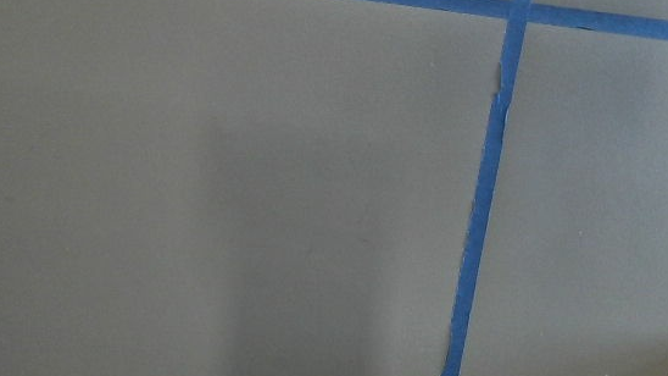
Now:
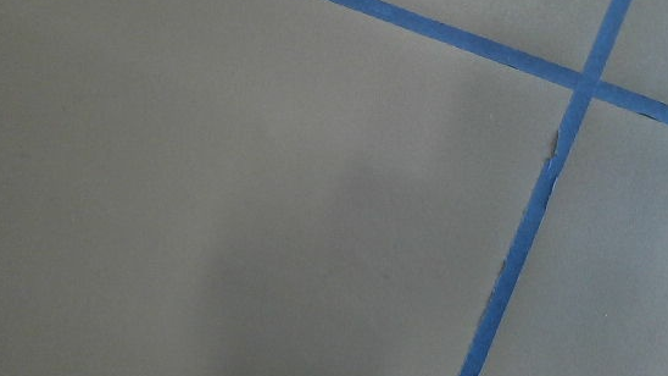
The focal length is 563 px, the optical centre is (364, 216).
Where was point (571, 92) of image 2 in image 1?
[504, 21]
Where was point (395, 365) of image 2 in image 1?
[390, 320]
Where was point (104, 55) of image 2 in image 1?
[55, 88]
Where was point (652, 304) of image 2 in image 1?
[623, 212]
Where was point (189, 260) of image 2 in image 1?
[180, 263]
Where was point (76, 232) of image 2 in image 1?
[72, 260]
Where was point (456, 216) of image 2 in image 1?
[418, 169]
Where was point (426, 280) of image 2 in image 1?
[402, 235]
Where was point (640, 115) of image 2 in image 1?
[578, 29]
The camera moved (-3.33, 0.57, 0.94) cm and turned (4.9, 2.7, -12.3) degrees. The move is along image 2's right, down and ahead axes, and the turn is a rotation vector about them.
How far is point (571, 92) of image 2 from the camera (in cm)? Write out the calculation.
In image 1: (504, 21)
Lens distortion: small
With the camera's turn undone = (504, 21) rotated by (-4.9, -2.7, 12.3) degrees = (505, 105)
Parallax in x = 505 − 571 = -66 px
Pixels from centre = 505 − 364 = 141 px
Depth = (focal length × move right − pixels from centre × move ahead) ÷ parallax = (563 × (-3.33) − 141 × 0.94) ÷ (-66) = (-1874.79 − 132.54) ÷ (-66) = -2007.33 ÷ (-66) = 30.4 cm
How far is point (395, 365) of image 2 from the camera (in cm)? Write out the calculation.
In image 1: (390, 320)
Lens distortion: small
With the camera's turn undone = (390, 320) rotated by (-4.9, -2.7, 12.3) degrees = (335, 371)
Parallax in x = 335 − 395 = -60 px
Pixels from centre = 335 − 364 = -29 px
Depth = (focal length × move right − pixels from centre × move ahead) ÷ parallax = (563 × (-3.33) − (-29) × 0.94) ÷ (-60) = (-1874.79 − (-27.26)) ÷ (-60) = -1847.53 ÷ (-60) = 30.8 cm
